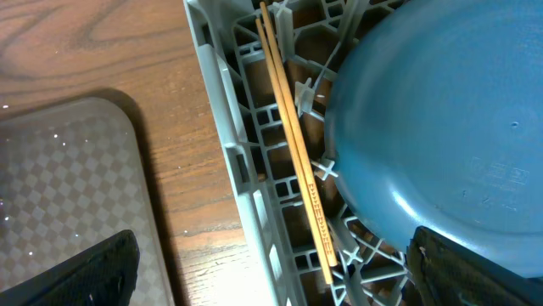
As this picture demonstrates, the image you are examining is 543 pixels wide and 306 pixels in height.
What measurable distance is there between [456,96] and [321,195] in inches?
5.33

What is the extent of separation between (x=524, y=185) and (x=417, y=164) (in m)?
0.055

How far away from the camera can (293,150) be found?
0.240m

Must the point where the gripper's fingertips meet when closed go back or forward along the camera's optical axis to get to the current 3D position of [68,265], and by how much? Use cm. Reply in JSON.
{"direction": "back", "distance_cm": 2.7}

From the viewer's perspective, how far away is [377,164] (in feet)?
0.543

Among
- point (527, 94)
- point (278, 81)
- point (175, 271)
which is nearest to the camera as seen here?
point (527, 94)

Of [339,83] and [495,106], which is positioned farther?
[339,83]

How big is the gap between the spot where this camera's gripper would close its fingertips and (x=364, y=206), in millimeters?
107

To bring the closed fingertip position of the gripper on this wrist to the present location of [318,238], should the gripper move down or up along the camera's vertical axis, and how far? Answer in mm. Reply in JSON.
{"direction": "down", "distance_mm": 40}

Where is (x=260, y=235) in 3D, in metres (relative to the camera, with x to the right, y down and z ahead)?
(-0.005, 0.051, 0.168)

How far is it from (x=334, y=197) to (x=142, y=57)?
0.779 feet

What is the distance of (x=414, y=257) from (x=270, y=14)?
23.4cm

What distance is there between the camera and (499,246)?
15.4 cm

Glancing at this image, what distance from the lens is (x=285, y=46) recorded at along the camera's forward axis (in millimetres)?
222

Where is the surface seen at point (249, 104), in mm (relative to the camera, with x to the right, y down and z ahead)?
(-18, -43, 252)

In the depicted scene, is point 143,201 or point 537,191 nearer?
point 537,191

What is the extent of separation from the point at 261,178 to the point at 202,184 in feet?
0.216

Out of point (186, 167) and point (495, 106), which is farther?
point (186, 167)

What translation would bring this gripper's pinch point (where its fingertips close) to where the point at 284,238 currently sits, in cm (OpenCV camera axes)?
(1.4, 4.0, 14.2)

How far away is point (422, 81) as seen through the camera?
0.158 meters

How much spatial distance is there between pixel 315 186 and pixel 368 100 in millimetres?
95

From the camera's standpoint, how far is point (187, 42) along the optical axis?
0.277 metres

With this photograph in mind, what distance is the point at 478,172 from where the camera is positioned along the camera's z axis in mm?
152

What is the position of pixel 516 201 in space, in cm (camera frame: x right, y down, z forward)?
(13.6, 2.7, 15.0)

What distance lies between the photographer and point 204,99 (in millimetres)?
274

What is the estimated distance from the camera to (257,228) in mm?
168

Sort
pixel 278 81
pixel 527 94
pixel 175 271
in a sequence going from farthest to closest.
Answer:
pixel 175 271 > pixel 278 81 > pixel 527 94
